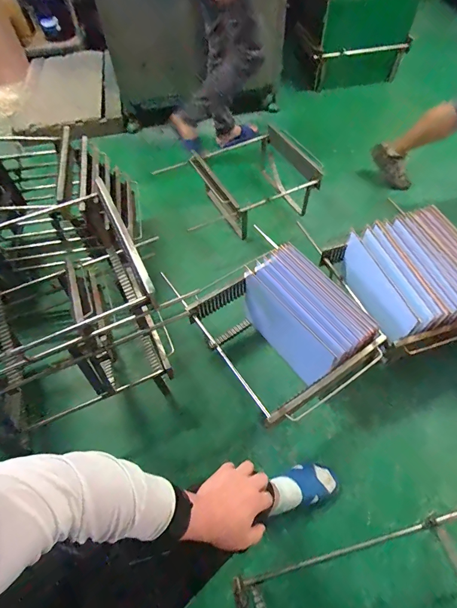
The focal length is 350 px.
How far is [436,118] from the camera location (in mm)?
1563

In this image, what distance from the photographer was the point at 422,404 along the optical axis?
1.263 meters

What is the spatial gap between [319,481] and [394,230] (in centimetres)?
85.7

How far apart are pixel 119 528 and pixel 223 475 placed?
222mm

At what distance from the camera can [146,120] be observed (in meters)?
2.218

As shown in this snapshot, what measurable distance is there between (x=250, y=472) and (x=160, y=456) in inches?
26.19

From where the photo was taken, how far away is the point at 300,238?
151.4 centimetres

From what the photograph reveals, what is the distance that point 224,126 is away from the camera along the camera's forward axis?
203.3 cm

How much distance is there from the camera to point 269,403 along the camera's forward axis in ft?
3.620

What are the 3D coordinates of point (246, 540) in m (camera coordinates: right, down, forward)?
(0.027, 0.356, 0.529)

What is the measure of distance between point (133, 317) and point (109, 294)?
0.389m

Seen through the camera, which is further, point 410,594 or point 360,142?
point 360,142

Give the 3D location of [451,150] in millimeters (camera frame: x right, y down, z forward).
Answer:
(1168, -802, 1840)

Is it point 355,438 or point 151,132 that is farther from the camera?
point 151,132

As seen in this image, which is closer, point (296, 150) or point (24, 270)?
point (24, 270)

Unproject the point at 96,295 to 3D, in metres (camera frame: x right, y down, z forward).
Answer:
(-0.442, -0.027, 1.181)

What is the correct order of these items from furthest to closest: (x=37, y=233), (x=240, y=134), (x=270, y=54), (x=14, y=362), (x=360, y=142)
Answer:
(x=360, y=142)
(x=240, y=134)
(x=270, y=54)
(x=37, y=233)
(x=14, y=362)

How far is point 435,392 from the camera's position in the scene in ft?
4.117

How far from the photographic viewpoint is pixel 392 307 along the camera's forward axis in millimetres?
1129

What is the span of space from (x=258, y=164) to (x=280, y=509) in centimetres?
158.2

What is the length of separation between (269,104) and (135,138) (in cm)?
90.5

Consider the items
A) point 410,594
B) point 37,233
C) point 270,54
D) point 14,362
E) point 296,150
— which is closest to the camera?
point 14,362

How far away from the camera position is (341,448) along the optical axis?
3.693 feet
